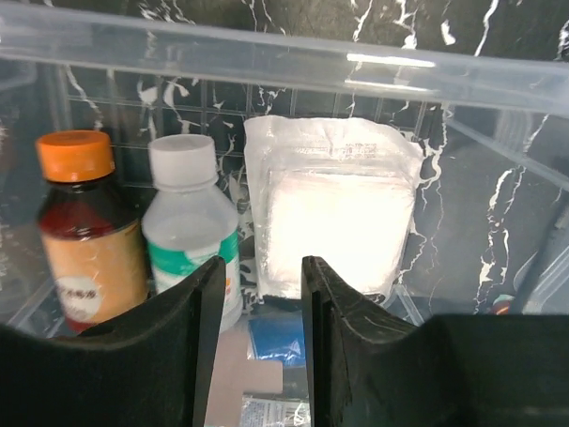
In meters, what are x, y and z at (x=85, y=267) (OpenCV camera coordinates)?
(-0.092, 0.025, 0.169)

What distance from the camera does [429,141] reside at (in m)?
0.200

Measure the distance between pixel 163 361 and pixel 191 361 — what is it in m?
0.022

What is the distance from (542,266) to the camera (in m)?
0.242

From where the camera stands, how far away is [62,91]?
0.583 feet

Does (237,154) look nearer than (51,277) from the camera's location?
Yes

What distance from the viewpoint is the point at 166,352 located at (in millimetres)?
69

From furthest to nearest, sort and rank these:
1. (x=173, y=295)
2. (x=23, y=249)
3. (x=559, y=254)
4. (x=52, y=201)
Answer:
(x=559, y=254) > (x=23, y=249) > (x=52, y=201) > (x=173, y=295)

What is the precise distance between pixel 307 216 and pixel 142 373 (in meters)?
0.147

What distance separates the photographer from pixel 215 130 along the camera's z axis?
0.624 feet

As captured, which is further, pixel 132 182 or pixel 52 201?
pixel 132 182

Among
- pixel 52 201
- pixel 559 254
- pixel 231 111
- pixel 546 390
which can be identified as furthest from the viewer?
pixel 559 254

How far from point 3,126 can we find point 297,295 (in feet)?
0.596

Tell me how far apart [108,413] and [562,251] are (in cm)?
27.7

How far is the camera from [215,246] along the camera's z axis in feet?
0.556

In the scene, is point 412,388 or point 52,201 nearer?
point 412,388

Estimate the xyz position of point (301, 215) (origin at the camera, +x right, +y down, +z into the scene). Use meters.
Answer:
(0.009, 0.001, 0.197)

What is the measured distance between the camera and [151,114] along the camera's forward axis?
0.185 metres

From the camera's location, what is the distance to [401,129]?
0.196 metres

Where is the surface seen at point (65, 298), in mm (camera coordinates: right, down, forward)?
(-108, 42, 179)

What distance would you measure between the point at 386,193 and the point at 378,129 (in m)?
0.033

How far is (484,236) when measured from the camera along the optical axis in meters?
0.229

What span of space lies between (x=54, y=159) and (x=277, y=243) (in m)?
0.112
